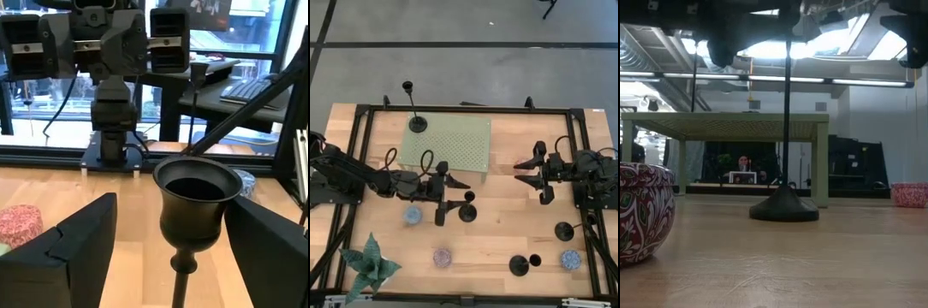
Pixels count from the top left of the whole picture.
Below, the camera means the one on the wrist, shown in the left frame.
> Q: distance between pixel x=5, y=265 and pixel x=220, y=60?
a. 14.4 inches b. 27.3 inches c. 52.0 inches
c.
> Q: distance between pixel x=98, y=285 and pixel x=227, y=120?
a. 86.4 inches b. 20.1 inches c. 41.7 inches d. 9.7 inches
b.
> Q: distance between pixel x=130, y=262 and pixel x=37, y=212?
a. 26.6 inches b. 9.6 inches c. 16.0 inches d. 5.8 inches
d.
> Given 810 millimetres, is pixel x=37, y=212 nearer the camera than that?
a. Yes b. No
a.
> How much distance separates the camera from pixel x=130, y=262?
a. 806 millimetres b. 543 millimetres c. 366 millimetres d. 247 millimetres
c.
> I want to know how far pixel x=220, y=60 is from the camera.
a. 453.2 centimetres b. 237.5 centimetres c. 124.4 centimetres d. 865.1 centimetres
c.
